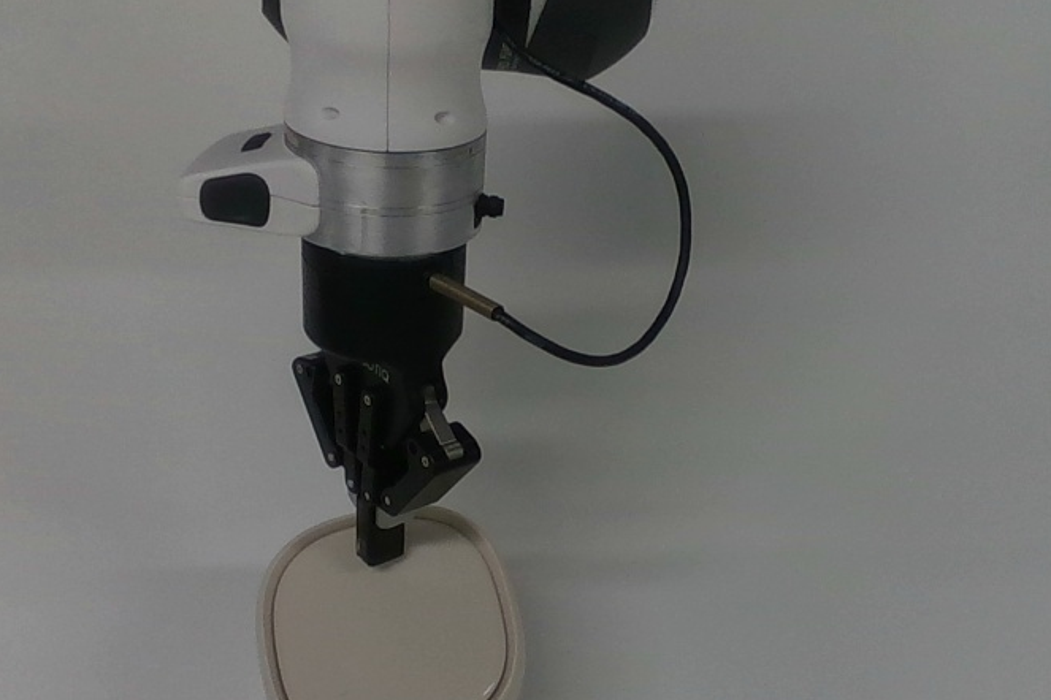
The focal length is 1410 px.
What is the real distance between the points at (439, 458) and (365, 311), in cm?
7.5
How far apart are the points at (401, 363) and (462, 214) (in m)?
0.073
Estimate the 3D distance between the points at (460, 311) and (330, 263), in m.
0.065
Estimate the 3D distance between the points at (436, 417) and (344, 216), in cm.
10.7
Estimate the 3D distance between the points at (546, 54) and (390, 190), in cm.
12.6
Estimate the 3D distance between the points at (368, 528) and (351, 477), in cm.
2.7
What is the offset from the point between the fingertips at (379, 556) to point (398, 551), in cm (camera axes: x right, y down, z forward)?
1.1, -0.3, -1.0
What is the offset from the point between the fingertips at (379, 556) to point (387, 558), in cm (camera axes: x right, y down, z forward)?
0.6, -0.1, -1.5
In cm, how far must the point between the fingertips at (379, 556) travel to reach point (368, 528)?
2.7
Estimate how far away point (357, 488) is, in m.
0.701
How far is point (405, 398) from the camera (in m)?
0.646
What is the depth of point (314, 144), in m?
0.588
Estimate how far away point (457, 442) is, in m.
0.649
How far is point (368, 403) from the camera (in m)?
0.655
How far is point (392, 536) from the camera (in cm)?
70.7
